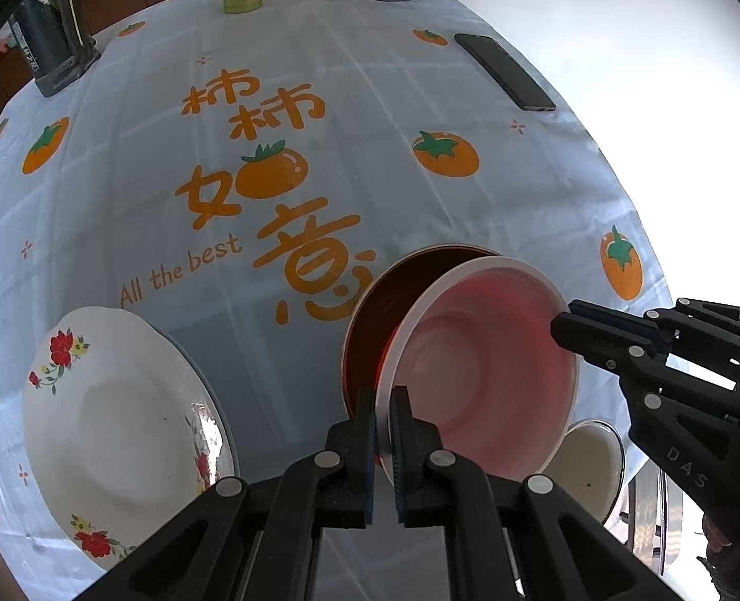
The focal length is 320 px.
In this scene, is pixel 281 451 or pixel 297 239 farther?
pixel 297 239

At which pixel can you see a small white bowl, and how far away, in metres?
[588,462], 0.186 metres

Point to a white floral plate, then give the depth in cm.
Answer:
(121, 423), 14.9 cm

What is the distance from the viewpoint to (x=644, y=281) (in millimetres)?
272

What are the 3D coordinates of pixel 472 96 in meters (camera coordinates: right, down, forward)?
(0.112, -0.229, 0.287)

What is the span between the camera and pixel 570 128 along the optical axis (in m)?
0.313

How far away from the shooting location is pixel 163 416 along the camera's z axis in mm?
153

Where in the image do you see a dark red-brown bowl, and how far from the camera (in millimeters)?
(380, 314), 149 millimeters

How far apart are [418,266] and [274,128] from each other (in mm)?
185

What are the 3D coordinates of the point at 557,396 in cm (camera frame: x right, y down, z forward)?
(10.0, 5.1, 14.2)

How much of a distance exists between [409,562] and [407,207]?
0.265 meters

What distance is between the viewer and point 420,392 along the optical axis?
0.169 metres

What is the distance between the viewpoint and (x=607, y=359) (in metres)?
0.107

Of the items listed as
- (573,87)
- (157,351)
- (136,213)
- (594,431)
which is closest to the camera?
(157,351)

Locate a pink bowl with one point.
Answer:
(484, 387)

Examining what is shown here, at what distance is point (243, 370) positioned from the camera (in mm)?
186

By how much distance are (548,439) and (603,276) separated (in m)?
0.213

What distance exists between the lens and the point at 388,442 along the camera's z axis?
0.345 feet

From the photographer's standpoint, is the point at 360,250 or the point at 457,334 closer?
the point at 457,334

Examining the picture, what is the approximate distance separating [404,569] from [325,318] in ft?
0.628

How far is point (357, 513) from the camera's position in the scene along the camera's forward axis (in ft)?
0.209
